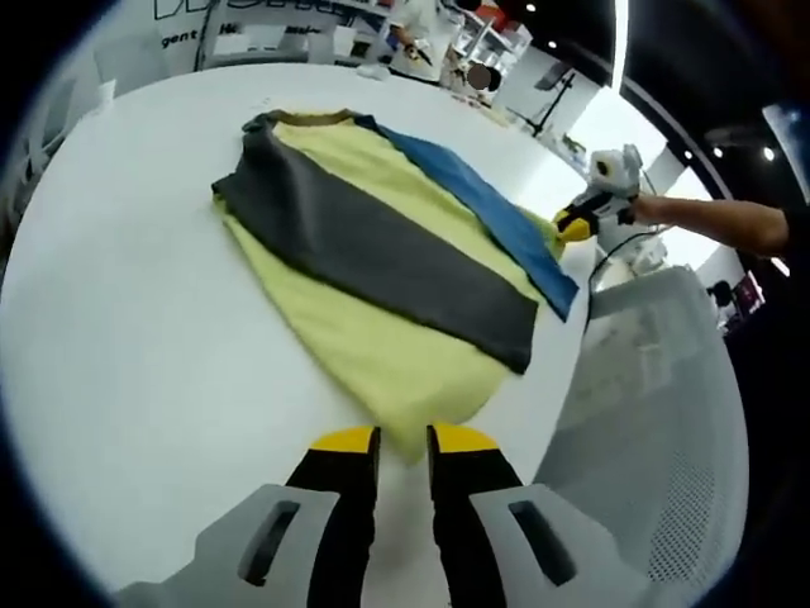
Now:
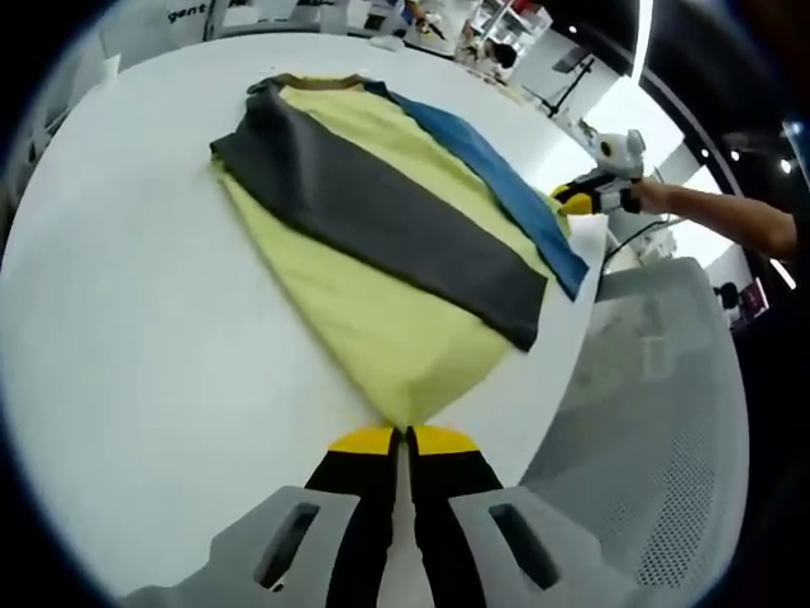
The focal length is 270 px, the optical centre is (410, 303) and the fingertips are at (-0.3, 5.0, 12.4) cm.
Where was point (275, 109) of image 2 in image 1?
[272, 150]
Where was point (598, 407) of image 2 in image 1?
[597, 420]
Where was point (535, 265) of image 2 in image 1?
[525, 291]
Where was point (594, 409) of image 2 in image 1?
[593, 423]
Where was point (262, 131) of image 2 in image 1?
[260, 170]
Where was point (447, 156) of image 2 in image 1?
[437, 189]
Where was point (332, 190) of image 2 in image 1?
[331, 231]
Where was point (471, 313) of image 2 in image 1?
[468, 342]
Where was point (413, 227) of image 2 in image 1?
[408, 264]
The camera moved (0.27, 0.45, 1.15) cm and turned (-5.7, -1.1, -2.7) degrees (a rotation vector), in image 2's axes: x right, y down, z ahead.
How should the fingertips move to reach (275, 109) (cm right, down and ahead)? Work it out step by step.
In image 1: (272, 150)
Lens distortion: too large to triangulate
Depth ≈ 16.1 cm
Right of the camera ≈ -11.4 cm
Down from the camera ≈ -16.3 cm
Offset = (right, down, depth) - fingertips = (-11.4, -16.3, 16.1) - (-0.3, 5.0, 12.4) = (-11.1, -21.3, 3.7) cm
Between the fingers? no
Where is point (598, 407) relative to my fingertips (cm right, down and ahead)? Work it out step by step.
In image 1: (597, 420)
Lens distortion: too large to triangulate
Depth ≈ 16.5 cm
Right of the camera ≈ 15.0 cm
Down from the camera ≈ 8.3 cm
Offset = (right, down, depth) - fingertips = (15.0, 8.3, 16.5) - (-0.3, 5.0, 12.4) = (15.3, 3.3, 4.1) cm
Between the fingers? no
